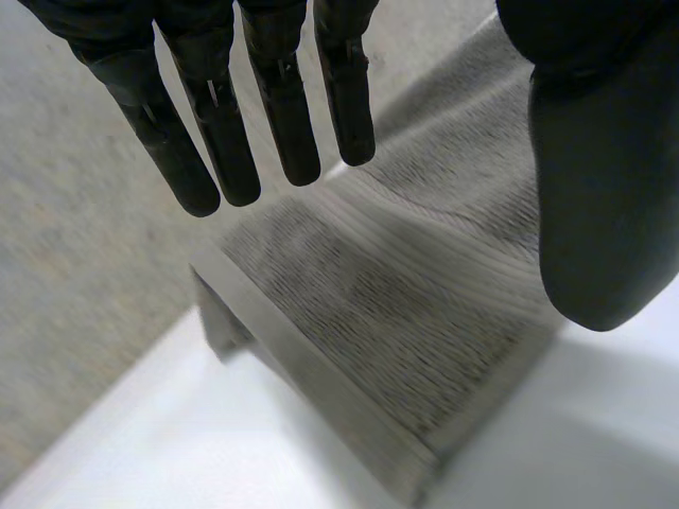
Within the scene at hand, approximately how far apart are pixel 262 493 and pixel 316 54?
0.55m

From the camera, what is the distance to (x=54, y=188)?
46.7 cm

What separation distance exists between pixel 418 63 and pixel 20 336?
66.6 cm

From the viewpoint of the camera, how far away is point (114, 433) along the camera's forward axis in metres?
0.44

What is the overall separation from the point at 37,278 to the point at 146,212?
0.451ft

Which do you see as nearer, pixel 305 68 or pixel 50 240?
pixel 50 240

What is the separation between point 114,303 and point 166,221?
0.12 m

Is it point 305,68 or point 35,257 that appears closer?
point 35,257

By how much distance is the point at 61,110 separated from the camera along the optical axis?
0.47m

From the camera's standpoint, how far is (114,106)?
0.49 m

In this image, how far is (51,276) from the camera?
1.541ft

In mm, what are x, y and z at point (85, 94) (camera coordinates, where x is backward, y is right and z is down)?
(-475, -294, -188)

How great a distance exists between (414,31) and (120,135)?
0.47m

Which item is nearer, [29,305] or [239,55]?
[29,305]

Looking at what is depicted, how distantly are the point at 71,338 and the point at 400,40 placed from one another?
62.6 cm

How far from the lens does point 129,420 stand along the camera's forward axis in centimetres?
44.0

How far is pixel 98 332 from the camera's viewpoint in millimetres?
494

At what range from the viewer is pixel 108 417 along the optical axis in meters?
0.46

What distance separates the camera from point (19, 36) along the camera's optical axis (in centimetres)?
44.6

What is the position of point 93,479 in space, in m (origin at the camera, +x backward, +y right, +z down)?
(-0.396, -0.237, 0.213)

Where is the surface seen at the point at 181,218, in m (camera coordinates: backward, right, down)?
(-0.529, -0.202, -0.050)
